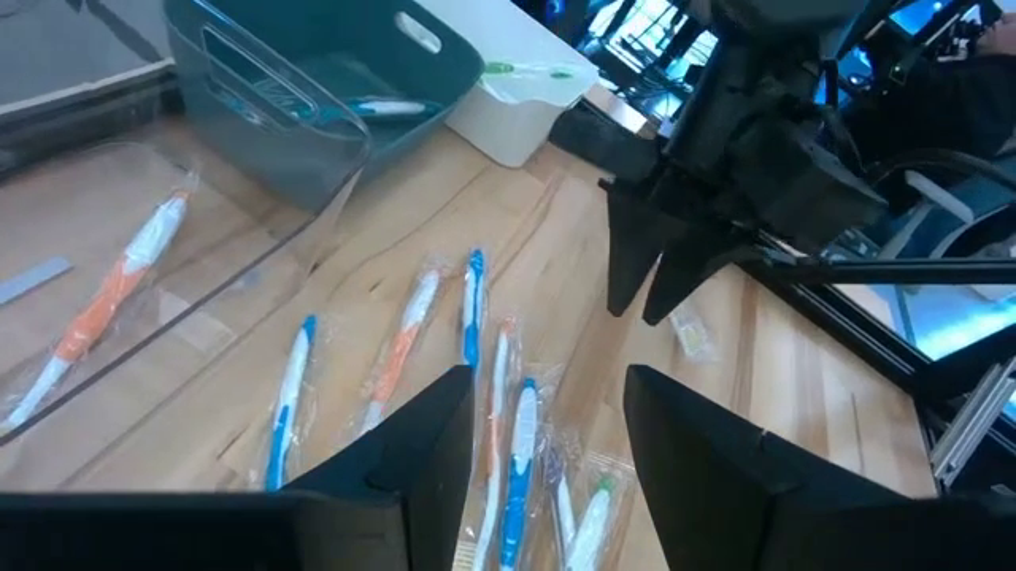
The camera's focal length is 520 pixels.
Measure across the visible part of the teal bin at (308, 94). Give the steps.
Real span ≈ 20.4 cm
Opposite edges: (186, 104), (453, 104)
Apparent span = 453 - 186 = 267 px
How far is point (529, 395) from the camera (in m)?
0.339
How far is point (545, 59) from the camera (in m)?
0.523
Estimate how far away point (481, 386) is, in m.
0.330
